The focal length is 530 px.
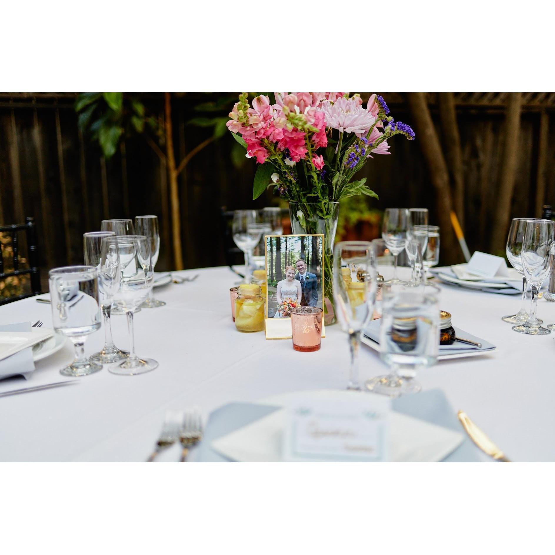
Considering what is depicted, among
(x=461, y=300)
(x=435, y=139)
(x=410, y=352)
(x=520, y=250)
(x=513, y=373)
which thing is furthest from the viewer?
(x=435, y=139)

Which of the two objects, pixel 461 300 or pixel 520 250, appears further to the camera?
pixel 461 300

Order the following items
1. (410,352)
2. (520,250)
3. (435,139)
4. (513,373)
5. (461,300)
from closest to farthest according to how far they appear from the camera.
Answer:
(410,352), (513,373), (520,250), (461,300), (435,139)

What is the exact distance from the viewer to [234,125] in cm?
122

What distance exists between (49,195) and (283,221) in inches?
70.2

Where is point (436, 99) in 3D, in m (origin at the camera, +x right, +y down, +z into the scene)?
(1.24, -1.38, 4.11)

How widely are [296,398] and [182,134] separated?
3.74 meters

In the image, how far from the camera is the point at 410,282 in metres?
1.63

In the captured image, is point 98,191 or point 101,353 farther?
point 98,191

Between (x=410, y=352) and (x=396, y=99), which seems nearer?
(x=410, y=352)

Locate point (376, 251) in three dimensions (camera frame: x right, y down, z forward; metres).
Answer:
(0.20, -0.05, 1.08)

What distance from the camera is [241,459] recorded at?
2.32 feet

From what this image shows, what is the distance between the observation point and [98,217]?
412cm

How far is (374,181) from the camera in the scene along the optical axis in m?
4.46

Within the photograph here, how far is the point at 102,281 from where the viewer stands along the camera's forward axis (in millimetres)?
1104

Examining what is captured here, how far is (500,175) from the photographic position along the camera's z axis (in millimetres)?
4172

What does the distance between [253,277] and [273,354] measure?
516 mm

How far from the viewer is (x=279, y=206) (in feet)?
14.1

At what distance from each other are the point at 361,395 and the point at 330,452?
0.28 ft

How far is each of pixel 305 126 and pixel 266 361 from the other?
51 centimetres

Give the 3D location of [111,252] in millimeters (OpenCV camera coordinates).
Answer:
(-341, -51, 1085)

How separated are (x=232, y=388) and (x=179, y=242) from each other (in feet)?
11.1

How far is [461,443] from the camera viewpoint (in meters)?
0.73
